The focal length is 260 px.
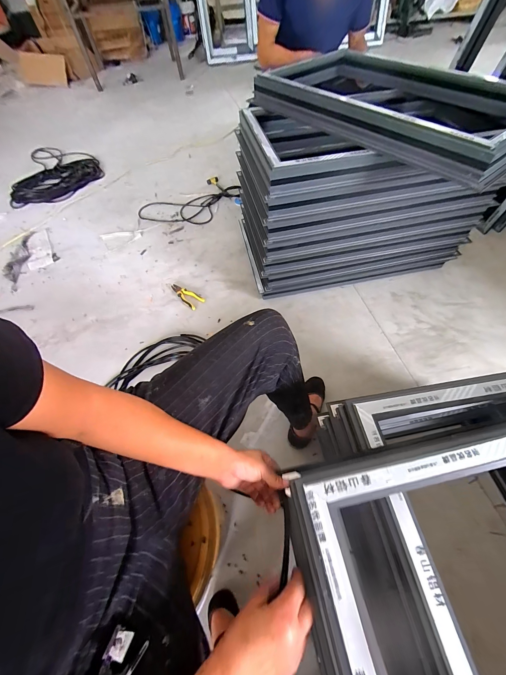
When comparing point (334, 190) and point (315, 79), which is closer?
point (334, 190)

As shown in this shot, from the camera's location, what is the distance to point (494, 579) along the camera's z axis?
627 mm

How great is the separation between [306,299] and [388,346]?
1.323ft

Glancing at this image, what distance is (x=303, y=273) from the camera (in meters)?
1.117

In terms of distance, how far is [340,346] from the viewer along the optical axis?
3.518 feet

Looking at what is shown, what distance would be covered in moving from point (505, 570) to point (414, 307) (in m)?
0.875

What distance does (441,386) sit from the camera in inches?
21.82

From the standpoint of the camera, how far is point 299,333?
109.5cm

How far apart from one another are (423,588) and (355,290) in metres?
1.045

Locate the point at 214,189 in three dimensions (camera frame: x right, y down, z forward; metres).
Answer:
(-0.236, -0.927, 1.682)

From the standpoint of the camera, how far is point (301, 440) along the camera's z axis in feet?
2.724

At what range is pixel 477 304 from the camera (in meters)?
1.093

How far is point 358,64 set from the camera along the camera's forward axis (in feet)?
3.632

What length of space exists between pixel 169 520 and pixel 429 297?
4.179ft

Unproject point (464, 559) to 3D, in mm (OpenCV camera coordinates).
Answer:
(557, 583, 676)

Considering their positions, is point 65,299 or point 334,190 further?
point 65,299

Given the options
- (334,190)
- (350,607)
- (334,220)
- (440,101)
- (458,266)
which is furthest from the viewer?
(458,266)

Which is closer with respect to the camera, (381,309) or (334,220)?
(334,220)

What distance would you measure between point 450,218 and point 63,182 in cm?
217.2

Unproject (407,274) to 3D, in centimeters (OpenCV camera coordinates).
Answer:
(72.7, -29.1, 122.8)

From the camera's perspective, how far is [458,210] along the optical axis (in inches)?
38.86

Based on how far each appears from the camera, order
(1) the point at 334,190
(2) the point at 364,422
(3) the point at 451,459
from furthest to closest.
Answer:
(1) the point at 334,190
(2) the point at 364,422
(3) the point at 451,459

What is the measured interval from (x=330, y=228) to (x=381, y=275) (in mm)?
414
